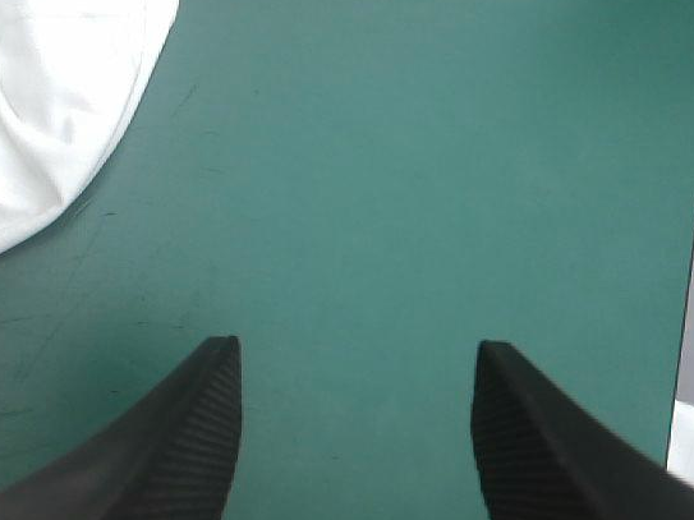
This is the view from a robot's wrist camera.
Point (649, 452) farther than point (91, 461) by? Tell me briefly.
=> Relative to the camera, point (649, 452) is deeper than point (91, 461) by 0.354 m.
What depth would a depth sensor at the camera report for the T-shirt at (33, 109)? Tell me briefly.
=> Along the camera's viewing axis, the T-shirt at (33, 109) is 0.324 m out.
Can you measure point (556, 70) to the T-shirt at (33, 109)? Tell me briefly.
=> distance from point (556, 70) to the T-shirt at (33, 109) is roughly 0.335 m
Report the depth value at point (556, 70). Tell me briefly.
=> Point (556, 70) appears at a camera distance of 0.440 m.
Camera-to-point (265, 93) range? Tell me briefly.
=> From the viewpoint of this photo, point (265, 93) is 0.367 m away.
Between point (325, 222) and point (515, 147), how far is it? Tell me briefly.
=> The distance of point (515, 147) from point (325, 222) is about 0.147 m.
